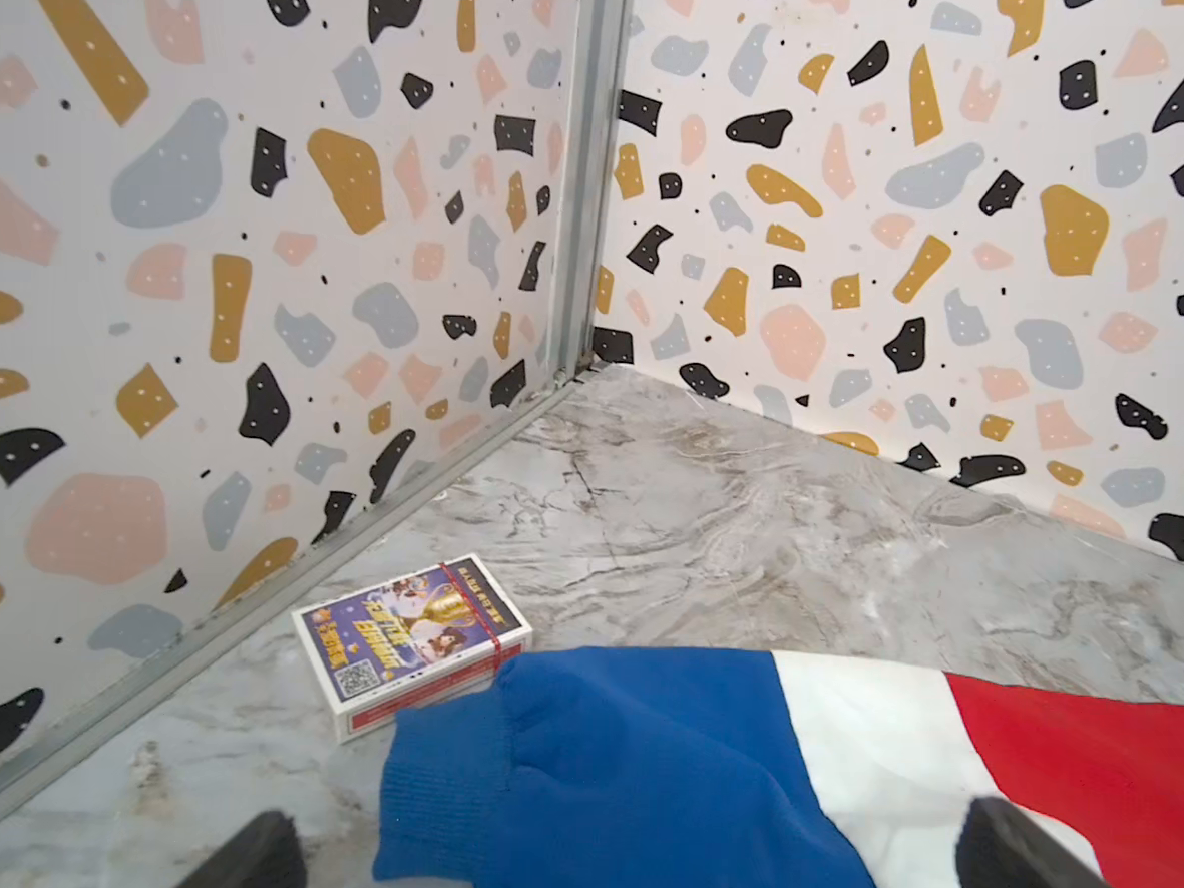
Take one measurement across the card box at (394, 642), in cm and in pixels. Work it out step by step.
Physical size ≈ 8.5 cm
Endpoints: (317, 677), (505, 595)
Size in the image = √((505 - 317)² + (677 - 595)²) = 205 px
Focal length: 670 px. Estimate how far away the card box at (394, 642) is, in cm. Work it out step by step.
Depth = focal length · physical size / size in the image = 670 · 8.5 / 205 = 27.8 cm
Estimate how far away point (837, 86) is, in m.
0.491
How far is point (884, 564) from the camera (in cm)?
42.5
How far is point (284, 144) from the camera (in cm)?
33.2
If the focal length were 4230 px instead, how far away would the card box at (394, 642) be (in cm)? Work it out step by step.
Depth = focal length · physical size / size in the image = 4230 · 8.5 / 205 = 175.4 cm
